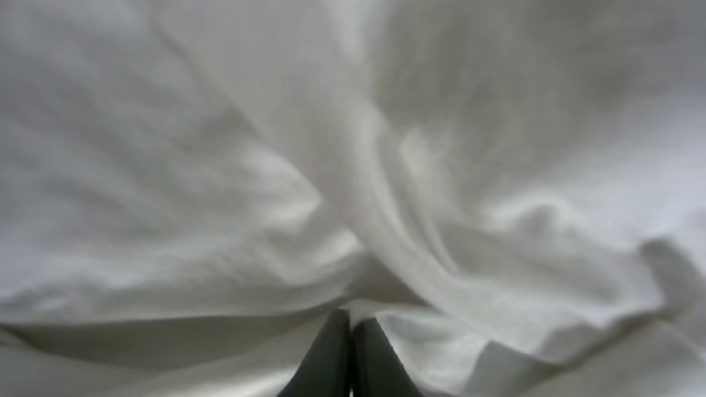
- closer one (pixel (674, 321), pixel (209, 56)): pixel (209, 56)
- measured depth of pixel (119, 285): 11.1 cm
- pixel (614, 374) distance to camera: 12.1 cm
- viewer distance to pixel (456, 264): 10.9 cm
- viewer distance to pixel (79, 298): 11.1 cm
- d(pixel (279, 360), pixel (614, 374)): 11.4 cm
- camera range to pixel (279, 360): 12.0 cm
